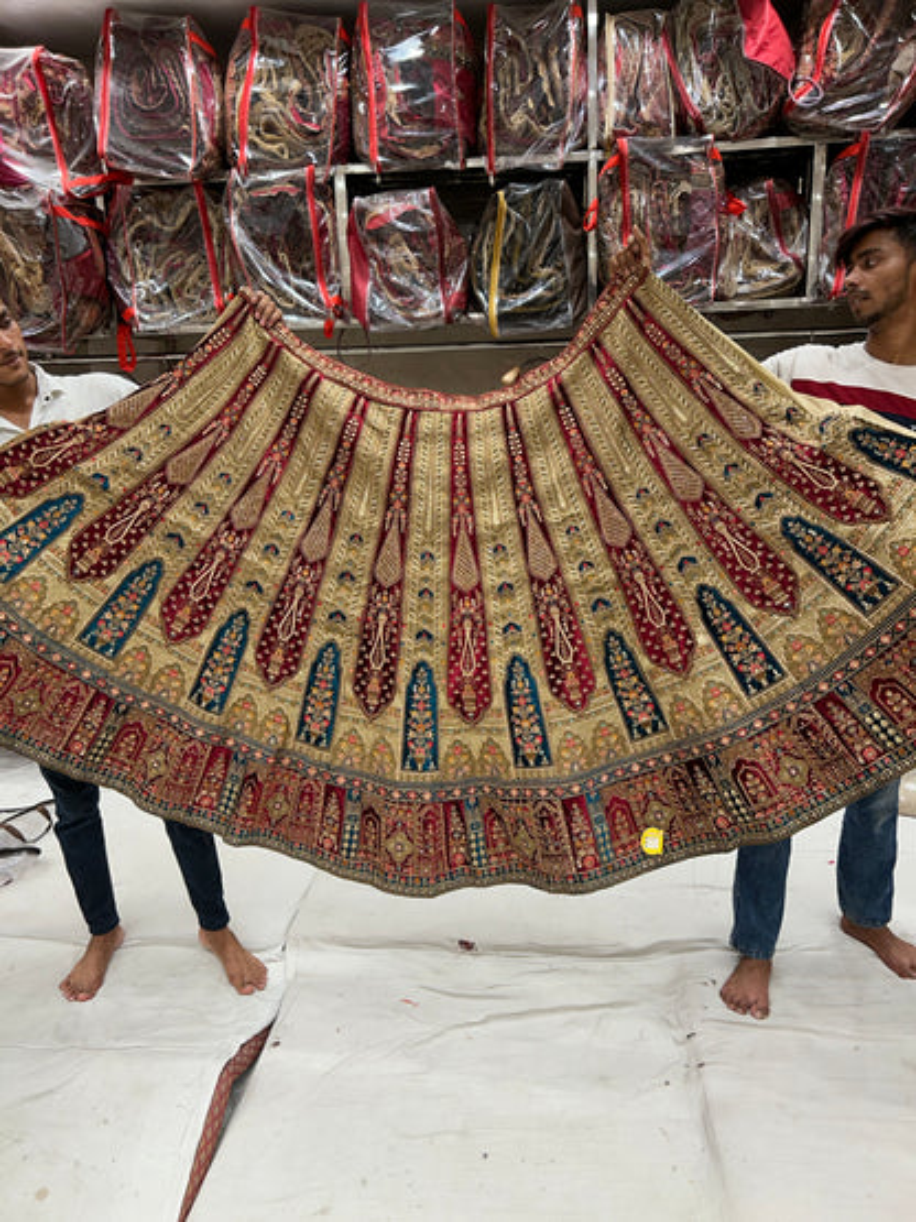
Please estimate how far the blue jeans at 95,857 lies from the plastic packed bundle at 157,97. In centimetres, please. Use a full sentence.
The straight-line distance between the blue jeans at 95,857 and the plastic packed bundle at 157,97 is 197 cm.
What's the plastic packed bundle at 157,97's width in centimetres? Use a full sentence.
The real-world width of the plastic packed bundle at 157,97 is close to 34 cm.
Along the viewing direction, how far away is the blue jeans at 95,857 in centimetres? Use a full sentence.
The distance between the lens and the blue jeans at 95,857 is 188 cm.
